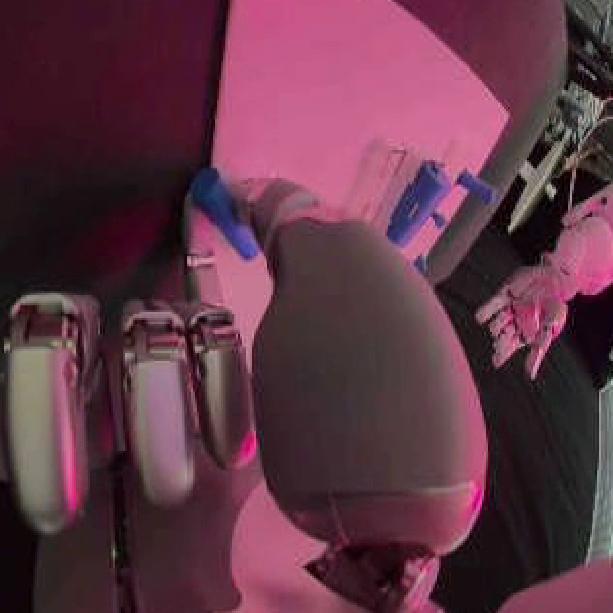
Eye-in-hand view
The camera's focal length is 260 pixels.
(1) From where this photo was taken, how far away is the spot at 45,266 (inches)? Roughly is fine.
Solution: By my estimate, the spot at 45,266 is 3 inches from the camera.
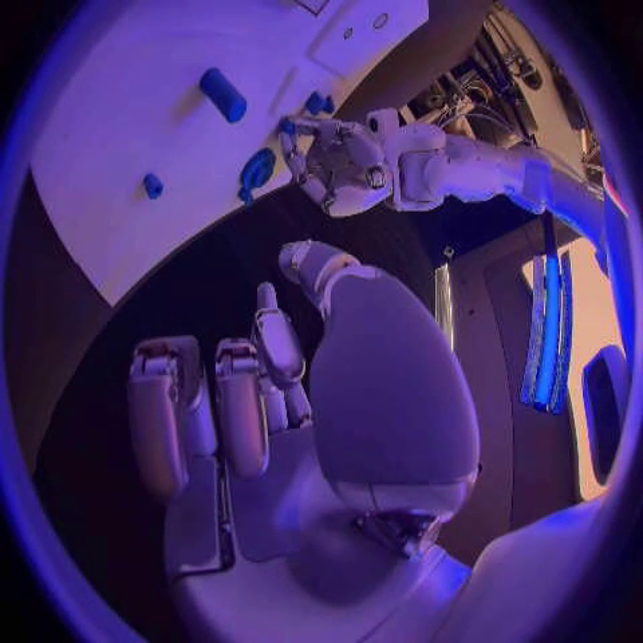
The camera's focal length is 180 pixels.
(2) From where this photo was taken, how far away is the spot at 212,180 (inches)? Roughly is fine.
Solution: By my estimate, the spot at 212,180 is 7 inches from the camera.
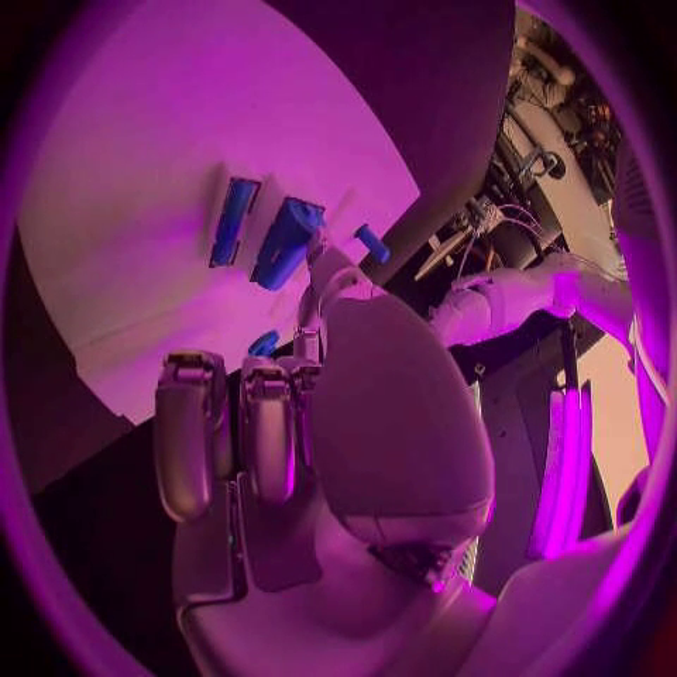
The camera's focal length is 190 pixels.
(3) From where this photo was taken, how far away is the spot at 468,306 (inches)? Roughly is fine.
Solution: By my estimate, the spot at 468,306 is 12 inches from the camera.
